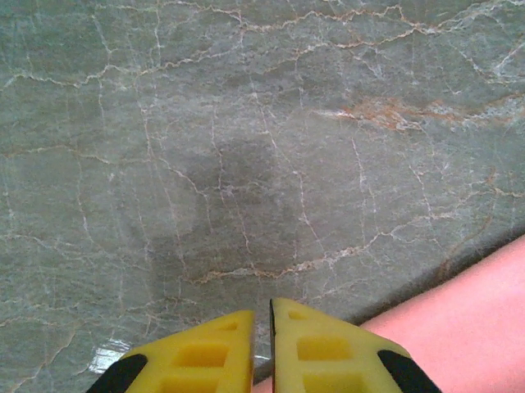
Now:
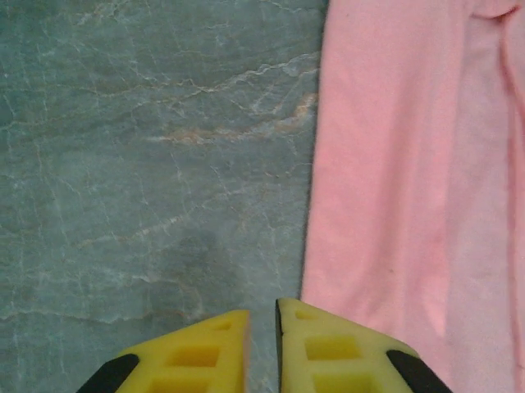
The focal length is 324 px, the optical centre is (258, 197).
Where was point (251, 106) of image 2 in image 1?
[493, 67]
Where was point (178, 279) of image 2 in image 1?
hidden
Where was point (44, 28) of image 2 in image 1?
out of view
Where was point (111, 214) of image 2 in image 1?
[252, 234]
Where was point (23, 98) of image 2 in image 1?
[122, 23]
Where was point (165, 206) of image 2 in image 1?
[334, 230]
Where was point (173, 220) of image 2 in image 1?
[345, 254]
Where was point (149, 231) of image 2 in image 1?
[308, 265]
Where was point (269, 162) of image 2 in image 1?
[504, 170]
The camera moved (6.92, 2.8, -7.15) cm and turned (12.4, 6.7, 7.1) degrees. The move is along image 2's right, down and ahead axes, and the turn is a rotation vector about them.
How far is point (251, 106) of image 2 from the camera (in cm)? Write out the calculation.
In image 1: (493, 67)
Lens distortion: small
Without the rotation = (493, 67) rotated by (-12.4, -6.7, -7.1) degrees = (416, 127)
Parallax in x = 416 - 251 = 165 px
Pixels from centre = 416 - 258 = 158 px
Depth = (focal length * move right - pixels from centre * move ahead) / parallax = (324 * 6.92 - 158 * (-7.15)) / 165 = (2242.08 - (-1129.7)) / 165 = 3371.78 / 165 = 20.4 cm
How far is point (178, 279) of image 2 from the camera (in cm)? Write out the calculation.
In image 1: hidden, so can't triangulate
Estimated depth: about 17.8 cm
